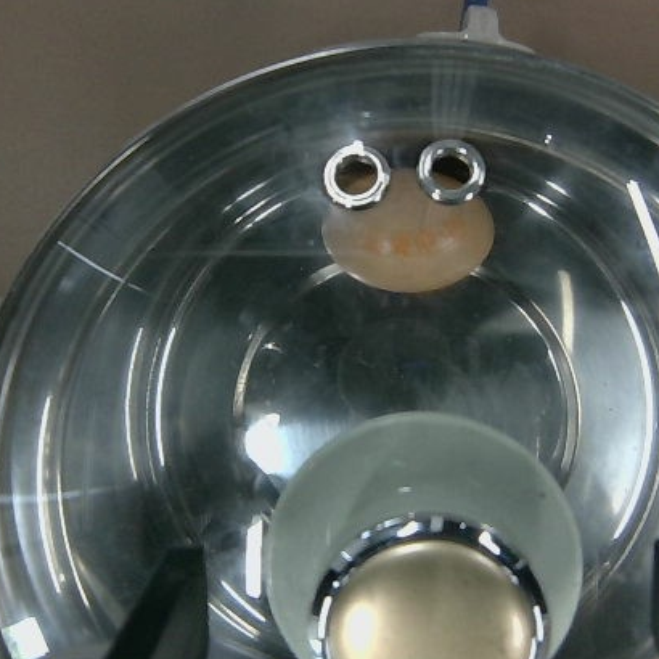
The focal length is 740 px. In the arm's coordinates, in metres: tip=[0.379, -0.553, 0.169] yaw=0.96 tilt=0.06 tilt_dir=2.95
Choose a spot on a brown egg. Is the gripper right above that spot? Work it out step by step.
Brown egg: pixel (413, 243)
Going straight down, the gripper lands at: (424, 565)
Gap right in the picture ≈ 0.002 m
Gap up in the picture ≈ 0.072 m
Picture right, in the arm's axes = (cos(yaw), sin(yaw)) = (cos(0.96), sin(0.96)) = (0.574, 0.819)
Picture up, in the arm's axes = (-sin(yaw), cos(yaw)) = (-0.819, 0.574)
Move = gap right × picture right + gap up × picture up = 0.002 × (0.574, 0.819) + 0.072 × (-0.819, 0.574) = (-0.058, 0.043) m
New position = tip + move = (0.379, -0.553) + (-0.058, 0.043) = (0.321, -0.510) m
Length of the move = √((-0.058)² + 0.043²) = 0.072 m
Lined up (within 0.02 m)? 0.072 ≥ 0.02, so no
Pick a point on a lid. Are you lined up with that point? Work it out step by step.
Lid: pixel (642, 322)
Going straight down, the gripper lands at: (424, 565)
Gap right in the picture ≈ 0.080 m
Gap up in the picture ≈ 0.044 m
Picture right, in the arm's axes = (cos(yaw), sin(yaw)) = (cos(0.96), sin(0.96)) = (0.574, 0.819)
Picture up, in the arm's axes = (-sin(yaw), cos(yaw)) = (-0.819, 0.574)
Move = gap right × picture right + gap up × picture up = 0.080 × (0.574, 0.819) + 0.044 × (-0.819, 0.574) = (0.010, 0.091) m
New position = tip + move = (0.379, -0.553) + (0.010, 0.091) = (0.389, -0.462) m
Length of the move = √(0.010² + 0.091²) = 0.092 m
Lined up (within 0.02 m)? 0.092 ≥ 0.02, so no
